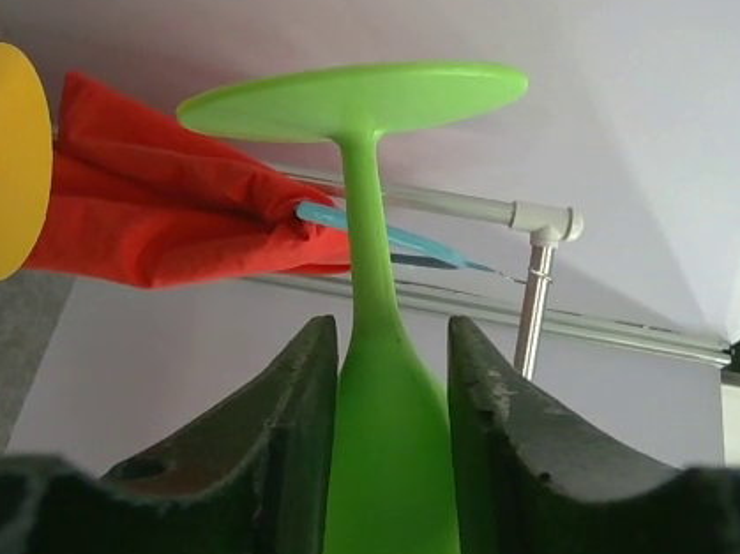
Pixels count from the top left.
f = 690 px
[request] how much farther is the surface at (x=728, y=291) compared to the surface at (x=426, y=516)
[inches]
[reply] Roughly 28.8 in.
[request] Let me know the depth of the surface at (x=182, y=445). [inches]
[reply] Close to 3.3 in.
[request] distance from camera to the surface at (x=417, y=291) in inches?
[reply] Depth: 39.5 in.
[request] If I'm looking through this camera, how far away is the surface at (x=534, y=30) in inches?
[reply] 20.3 in, roughly.
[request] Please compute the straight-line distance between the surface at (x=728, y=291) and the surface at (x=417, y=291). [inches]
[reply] 16.3 in
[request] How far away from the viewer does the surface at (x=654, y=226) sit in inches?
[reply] It's about 29.5 in away.
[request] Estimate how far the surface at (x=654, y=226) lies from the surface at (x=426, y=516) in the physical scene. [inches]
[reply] About 27.4 in.
